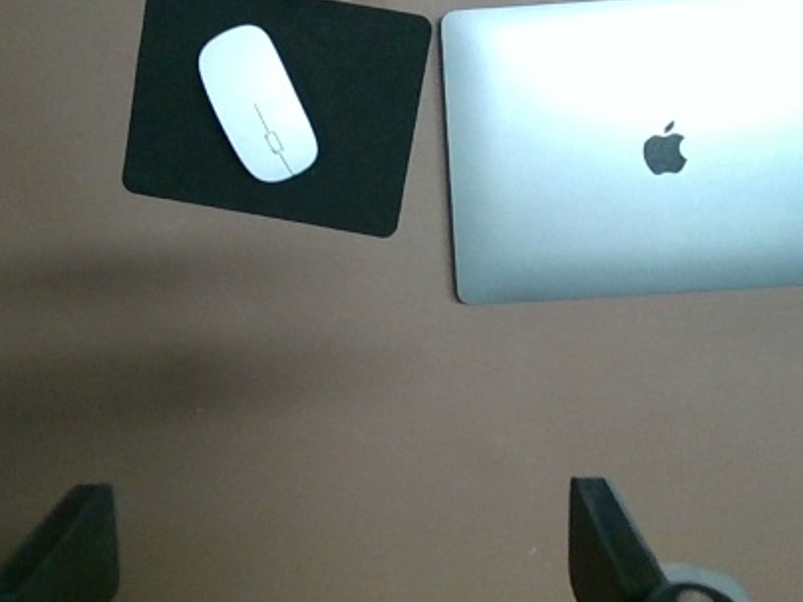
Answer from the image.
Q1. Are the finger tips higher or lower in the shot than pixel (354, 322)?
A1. Lower.

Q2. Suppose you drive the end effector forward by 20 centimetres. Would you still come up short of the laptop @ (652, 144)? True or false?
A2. True.

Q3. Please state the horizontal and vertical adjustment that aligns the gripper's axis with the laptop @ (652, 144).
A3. 0.193 metres to the right; 0.073 metres up.

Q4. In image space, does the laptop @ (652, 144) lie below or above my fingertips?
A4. Above.

